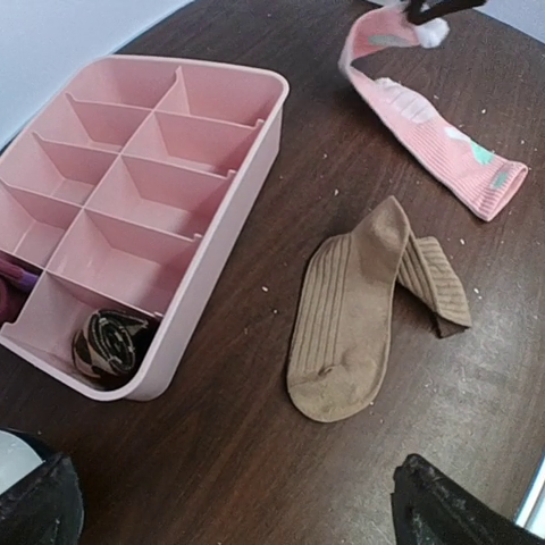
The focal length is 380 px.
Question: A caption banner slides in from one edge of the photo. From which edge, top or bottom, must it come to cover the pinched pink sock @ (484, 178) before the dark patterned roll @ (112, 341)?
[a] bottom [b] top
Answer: b

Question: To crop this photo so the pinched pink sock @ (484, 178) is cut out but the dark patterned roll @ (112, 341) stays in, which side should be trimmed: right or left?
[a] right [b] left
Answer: a

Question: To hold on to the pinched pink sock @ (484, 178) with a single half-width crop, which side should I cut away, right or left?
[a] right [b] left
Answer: b

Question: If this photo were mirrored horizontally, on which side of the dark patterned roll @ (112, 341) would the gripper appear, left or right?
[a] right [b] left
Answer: b

